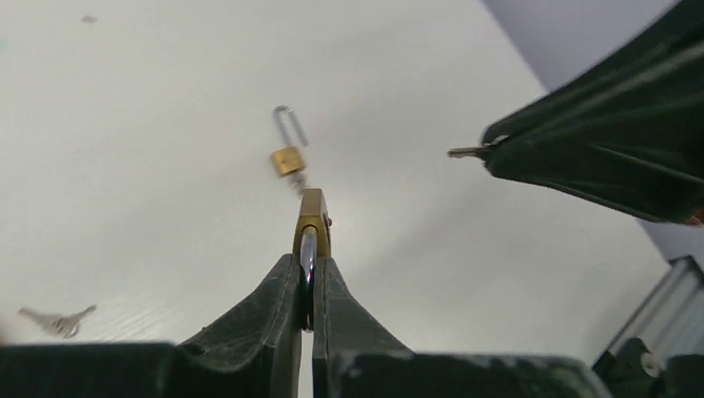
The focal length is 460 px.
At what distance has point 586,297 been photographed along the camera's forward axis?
61.7cm

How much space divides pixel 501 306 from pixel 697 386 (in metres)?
0.20

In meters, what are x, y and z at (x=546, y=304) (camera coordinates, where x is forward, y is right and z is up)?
(0.583, 0.244, -0.133)

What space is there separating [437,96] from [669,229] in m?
0.44

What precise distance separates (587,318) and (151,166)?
1.841 ft

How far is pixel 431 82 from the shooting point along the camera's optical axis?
640mm

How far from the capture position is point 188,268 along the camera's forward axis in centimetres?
41.3

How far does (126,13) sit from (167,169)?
0.19 meters

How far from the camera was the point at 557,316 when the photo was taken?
58.2cm

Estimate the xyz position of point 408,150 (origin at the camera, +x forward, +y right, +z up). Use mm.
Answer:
(577, 69, 60)

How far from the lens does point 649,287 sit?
0.68 metres

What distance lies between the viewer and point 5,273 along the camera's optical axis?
34.9 centimetres

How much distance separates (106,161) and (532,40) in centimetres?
67.5

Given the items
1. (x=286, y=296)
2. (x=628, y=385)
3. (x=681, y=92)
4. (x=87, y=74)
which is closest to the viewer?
(x=286, y=296)

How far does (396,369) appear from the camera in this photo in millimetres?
33

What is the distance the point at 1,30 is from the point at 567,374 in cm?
54.8

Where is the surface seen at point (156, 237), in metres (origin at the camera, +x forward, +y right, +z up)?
(0.409, -0.181, -0.036)

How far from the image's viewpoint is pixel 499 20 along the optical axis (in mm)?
798

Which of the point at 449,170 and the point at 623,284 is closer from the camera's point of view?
the point at 449,170

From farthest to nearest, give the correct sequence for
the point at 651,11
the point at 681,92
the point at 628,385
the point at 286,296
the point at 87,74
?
1. the point at 651,11
2. the point at 628,385
3. the point at 87,74
4. the point at 681,92
5. the point at 286,296

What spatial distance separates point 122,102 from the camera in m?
0.44

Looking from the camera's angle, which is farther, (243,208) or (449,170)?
(449,170)

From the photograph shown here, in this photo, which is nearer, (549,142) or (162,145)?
(549,142)
